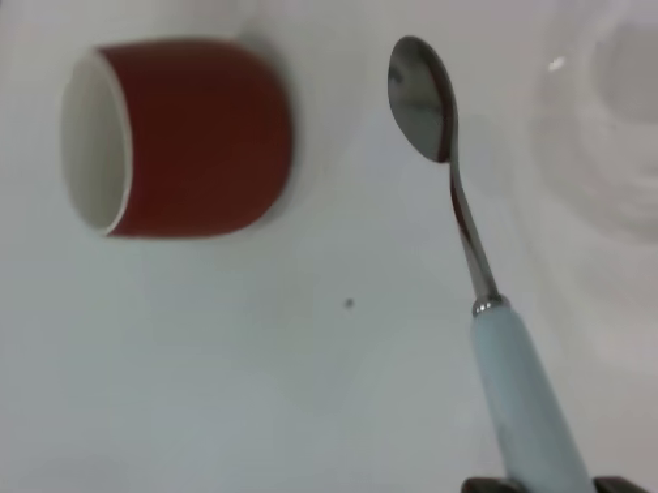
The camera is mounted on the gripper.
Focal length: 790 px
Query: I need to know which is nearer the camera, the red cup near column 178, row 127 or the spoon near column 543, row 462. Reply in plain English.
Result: It looks like the spoon is nearer.
